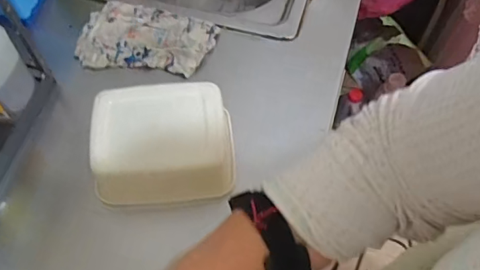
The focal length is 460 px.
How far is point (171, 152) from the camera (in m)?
0.56
